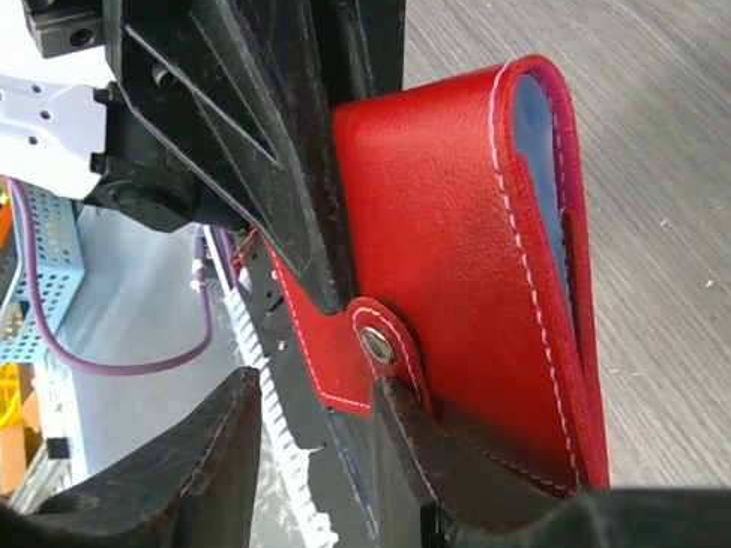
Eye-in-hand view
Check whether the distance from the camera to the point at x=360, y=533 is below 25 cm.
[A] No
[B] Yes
[A] No
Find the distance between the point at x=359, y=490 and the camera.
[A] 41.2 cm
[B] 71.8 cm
[A] 41.2 cm
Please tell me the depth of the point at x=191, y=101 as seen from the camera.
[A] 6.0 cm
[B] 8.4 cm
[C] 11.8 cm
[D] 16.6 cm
[D] 16.6 cm
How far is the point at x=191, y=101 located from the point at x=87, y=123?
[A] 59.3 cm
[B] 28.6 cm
[B] 28.6 cm
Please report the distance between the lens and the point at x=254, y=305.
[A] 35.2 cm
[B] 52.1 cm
[B] 52.1 cm
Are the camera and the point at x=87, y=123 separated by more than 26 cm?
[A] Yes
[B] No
[A] Yes
